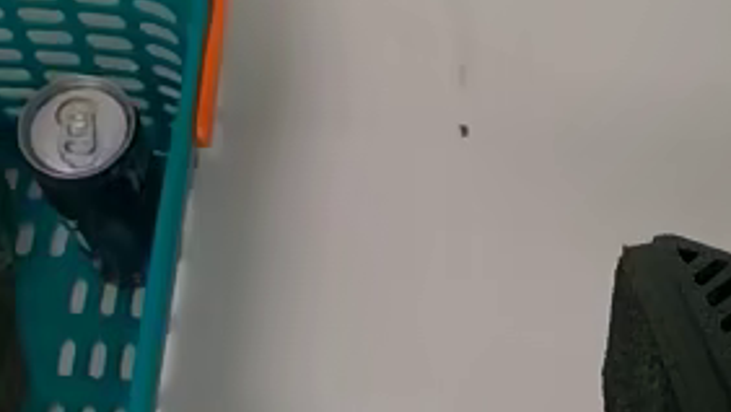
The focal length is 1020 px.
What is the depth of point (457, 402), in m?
0.44
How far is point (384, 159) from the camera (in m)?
0.49
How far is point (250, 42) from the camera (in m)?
0.51
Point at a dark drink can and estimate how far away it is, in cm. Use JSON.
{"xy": [86, 148], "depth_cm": 47.1}
